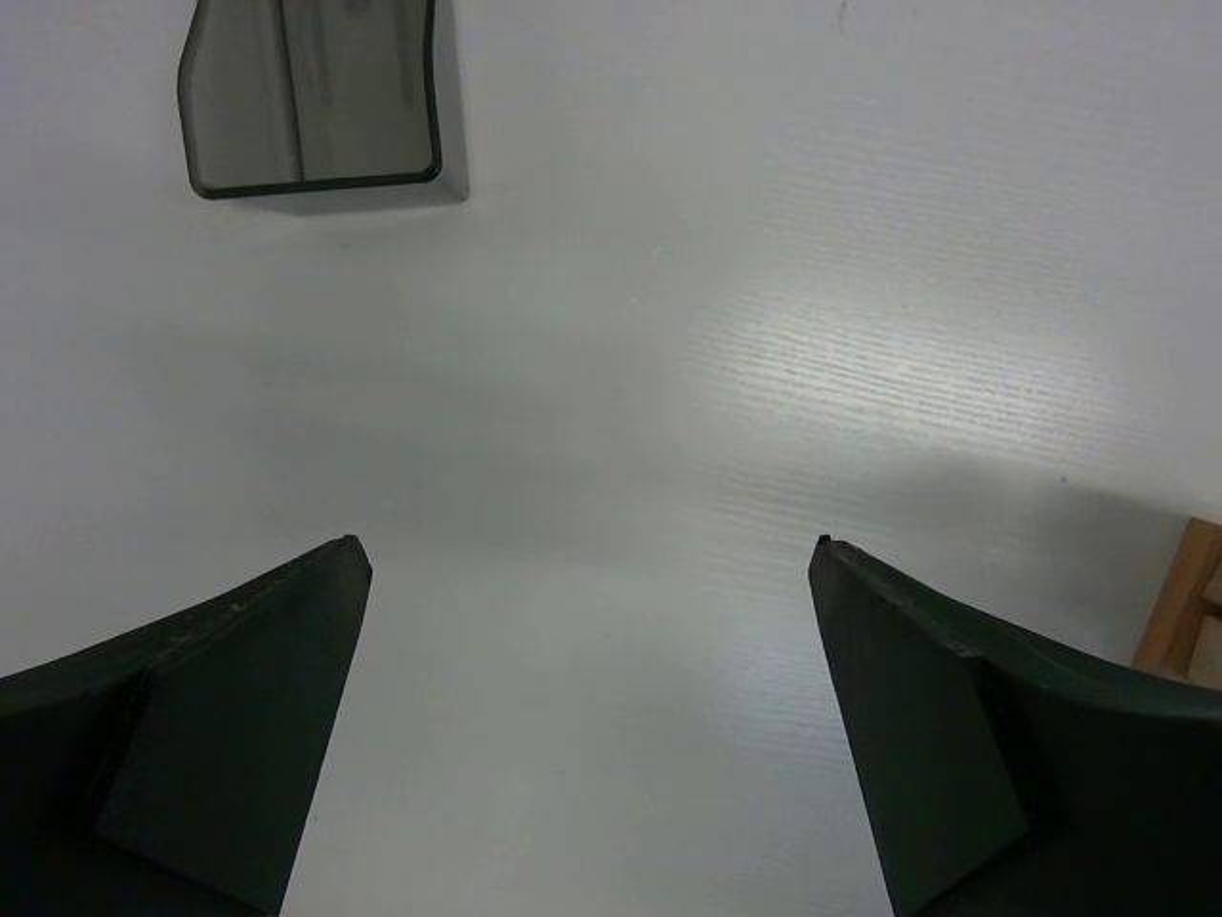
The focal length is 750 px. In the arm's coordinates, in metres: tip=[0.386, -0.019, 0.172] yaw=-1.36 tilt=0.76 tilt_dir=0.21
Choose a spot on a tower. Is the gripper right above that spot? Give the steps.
Tower: at (1188, 597)
Spot straight below the gripper: (599, 458)
Error right in the picture ≈ 0.245 m
Error up in the picture ≈ -0.059 m
Picture right, in the arm's axes = (cos(yaw), sin(yaw)) = (cos(-1.36), sin(-1.36)) = (0.209, -0.978)
Picture up, in the arm's axes = (-sin(yaw), cos(yaw)) = (0.978, 0.209)
Move = error right × picture right + error up × picture up = 0.245 × (0.209, -0.978) + (-0.059) × (0.978, 0.209) = (-0.006, -0.252) m
Goal = tip + move = (0.386, -0.019) + (-0.006, -0.252) = (0.380, -0.271) m
Length of the move = √((-0.006)² + (-0.252)²) = 0.252 m
Lined up (within 0.02 m)? 0.252 ≥ 0.02, so no
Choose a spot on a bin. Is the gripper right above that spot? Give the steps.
Bin: at (316, 96)
Spot straight below the gripper: (599, 458)
Error right in the picture ≈ -0.108 m
Error up in the picture ≈ 0.144 m
Picture right, in the arm's axes = (cos(yaw), sin(yaw)) = (cos(-1.36), sin(-1.36)) = (0.209, -0.978)
Picture up, in the arm's axes = (-sin(yaw), cos(yaw)) = (0.978, 0.209)
Move = error right × picture right + error up × picture up = -0.108 × (0.209, -0.978) + 0.144 × (0.978, 0.209) = (0.118, 0.136) m
Goal = tip + move = (0.386, -0.019) + (0.118, 0.136) = (0.504, 0.117) m
Length of the move = √(0.118² + 0.136²) = 0.180 m
Lined up (within 0.02 m)? 0.180 ≥ 0.02, so no
